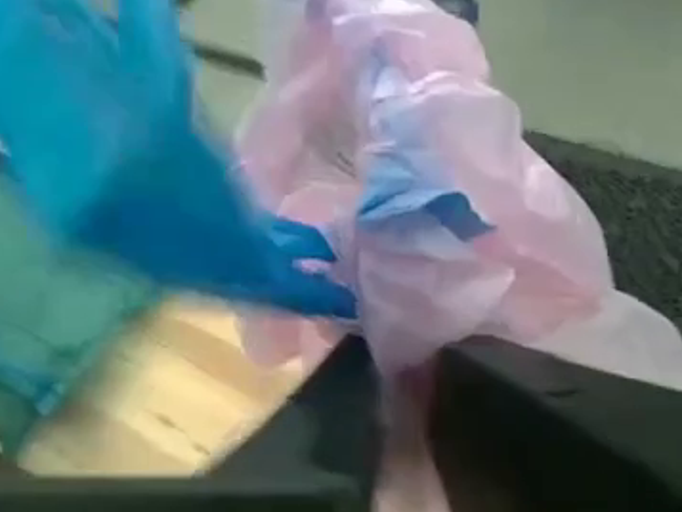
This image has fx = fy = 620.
- which is deeper the surface at (235, 71) or the surface at (419, 180)
Use a full sentence.
- Out of the surface at (235, 71) and the surface at (419, 180), the one further from the camera is the surface at (235, 71).
- Can you tell if the surface at (341, 459) is more than 100 millimetres away from the camera? (yes/no)
- no
- Which has the lower depth value, the surface at (21, 262) or the surface at (71, 463)? Use a full sentence.
- Depth-wise, of the surface at (21, 262) and the surface at (71, 463), the nearer is the surface at (71, 463).
- Note to self: check how much farther the surface at (65, 287) is from the camera than the surface at (499, 260). Report lengths in millimeters. Roughly is fine. Use a full sentence.
- The camera's distance to the surface at (65, 287) is greater than its distance to the surface at (499, 260) by 399 millimetres.
- How much is the distance from the surface at (65, 287) to the surface at (21, 262) (millimeters)? Roughly is fine. Use a full sentence.
- The vector from the surface at (65, 287) to the surface at (21, 262) has a length of 59 millimetres.
- what's the real distance the surface at (71, 463) to the surface at (499, 260)
Report lengths in millimeters. Roughly is fine. Use a full sentence.
- Going straight from the surface at (71, 463) to the surface at (499, 260) covers 433 millimetres.
